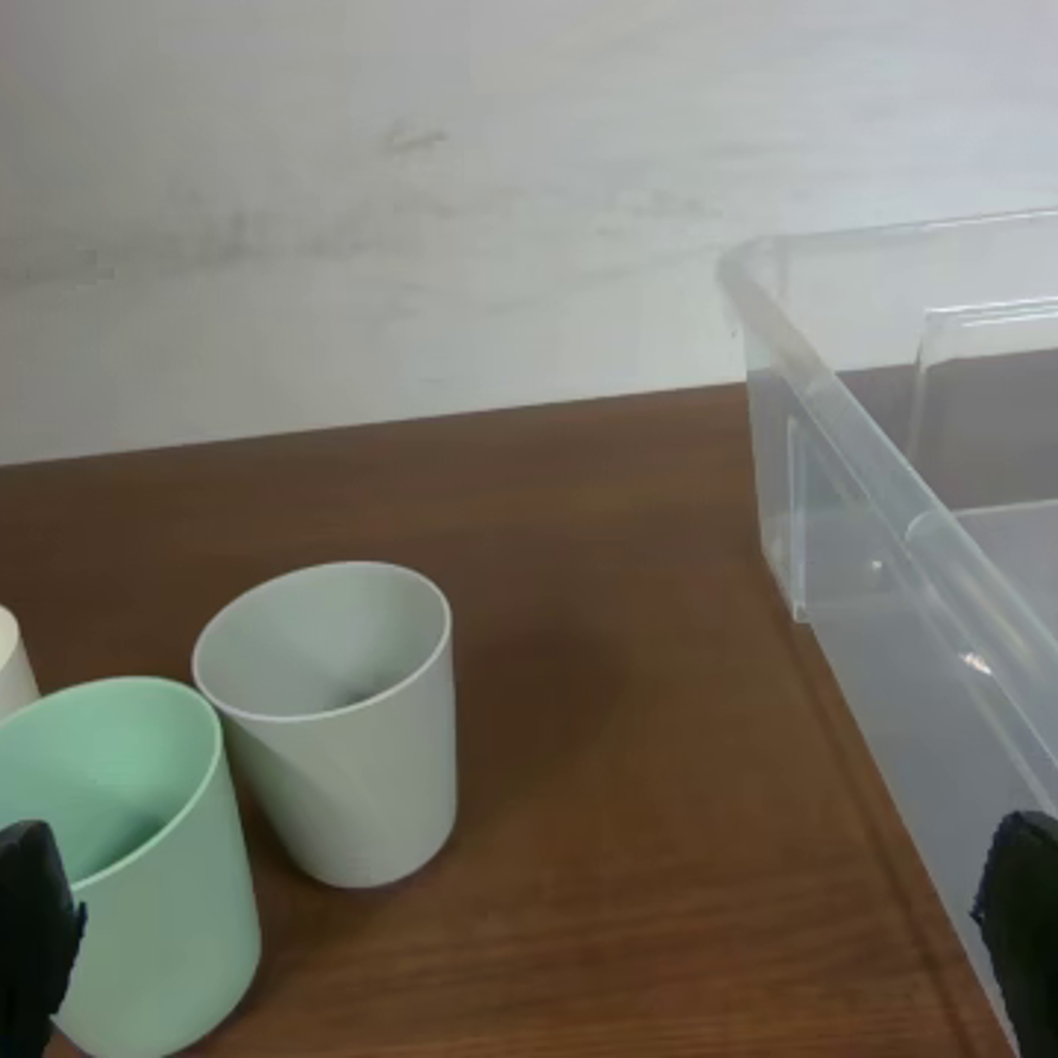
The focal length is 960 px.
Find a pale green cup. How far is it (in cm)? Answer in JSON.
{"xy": [101, 762], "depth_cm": 28.1}
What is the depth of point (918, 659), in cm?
24.6
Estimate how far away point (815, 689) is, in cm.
36.8
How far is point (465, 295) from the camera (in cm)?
59.3
